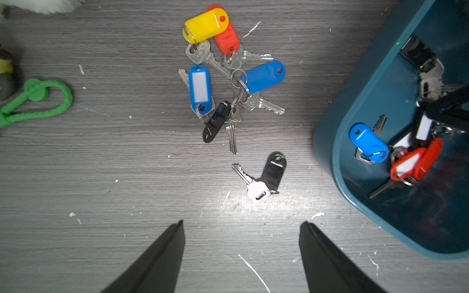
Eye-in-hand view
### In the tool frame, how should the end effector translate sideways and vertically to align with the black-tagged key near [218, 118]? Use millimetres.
Left by 20 millimetres, up by 31 millimetres.

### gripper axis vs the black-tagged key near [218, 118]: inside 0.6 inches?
Nope.

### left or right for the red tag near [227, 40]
Left.

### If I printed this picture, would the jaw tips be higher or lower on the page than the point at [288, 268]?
Higher.

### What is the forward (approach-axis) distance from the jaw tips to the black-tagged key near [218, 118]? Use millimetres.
101 millimetres.

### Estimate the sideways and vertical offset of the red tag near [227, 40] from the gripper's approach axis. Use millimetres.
Left by 11 millimetres, up by 99 millimetres.

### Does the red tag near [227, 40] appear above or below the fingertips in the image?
Above.

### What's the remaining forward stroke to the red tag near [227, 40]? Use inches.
5.2 inches.

